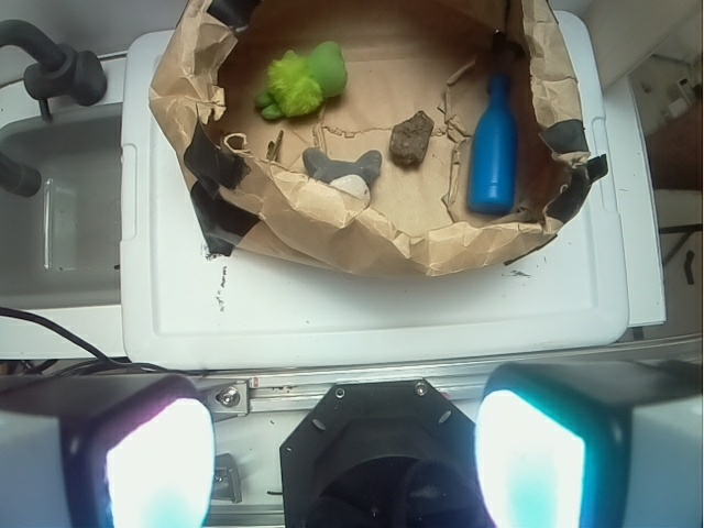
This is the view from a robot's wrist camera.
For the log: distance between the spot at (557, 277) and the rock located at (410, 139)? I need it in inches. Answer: 6.3 in
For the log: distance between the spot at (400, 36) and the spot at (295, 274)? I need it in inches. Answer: 8.7 in
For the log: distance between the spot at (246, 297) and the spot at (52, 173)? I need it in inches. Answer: 8.4 in
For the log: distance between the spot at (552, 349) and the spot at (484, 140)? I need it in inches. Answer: 6.8 in
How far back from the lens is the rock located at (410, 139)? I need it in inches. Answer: 10.9 in
